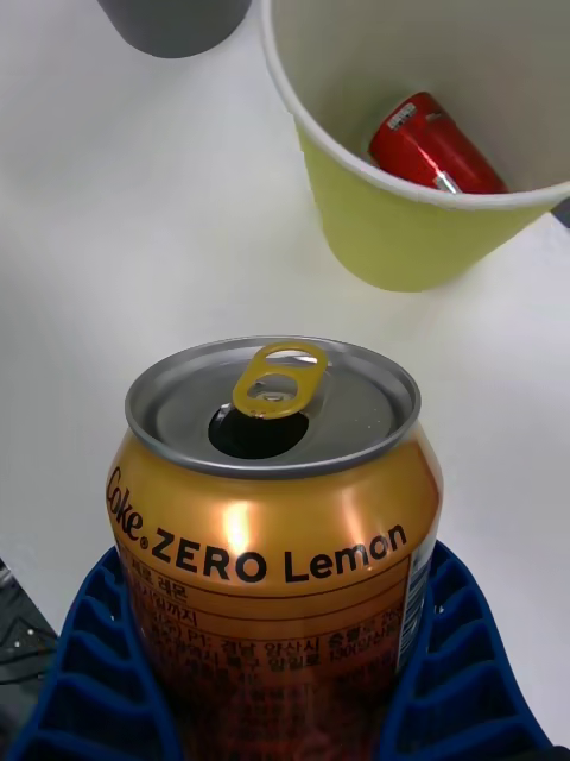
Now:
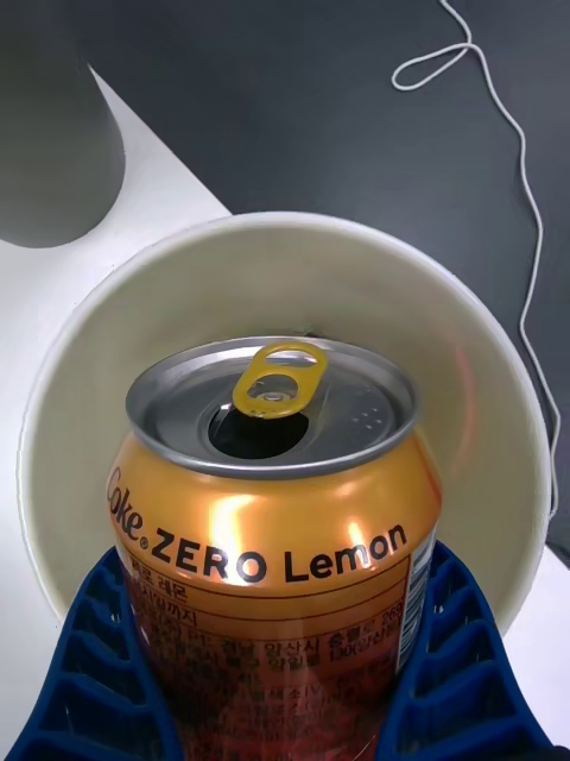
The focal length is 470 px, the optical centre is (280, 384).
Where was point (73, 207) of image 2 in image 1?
[218, 1]
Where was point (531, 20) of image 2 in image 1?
out of view
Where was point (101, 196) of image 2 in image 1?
[239, 3]
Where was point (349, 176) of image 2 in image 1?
hidden
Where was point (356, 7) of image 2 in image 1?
out of view
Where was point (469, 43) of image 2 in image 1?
out of view
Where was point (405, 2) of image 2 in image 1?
out of view
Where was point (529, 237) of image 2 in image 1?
out of view
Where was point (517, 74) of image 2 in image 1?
out of view
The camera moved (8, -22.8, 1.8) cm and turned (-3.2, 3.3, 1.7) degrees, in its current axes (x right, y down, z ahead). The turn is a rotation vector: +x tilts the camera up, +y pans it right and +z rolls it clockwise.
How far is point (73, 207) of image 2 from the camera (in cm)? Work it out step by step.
Match in image 1: (218, 1)
Lens distortion: too large to triangulate
Depth by eye: about 38.2 cm
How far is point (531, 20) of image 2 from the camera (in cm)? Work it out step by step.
Match in image 1: out of view, so can't triangulate
Depth by eye: about 99.7 cm
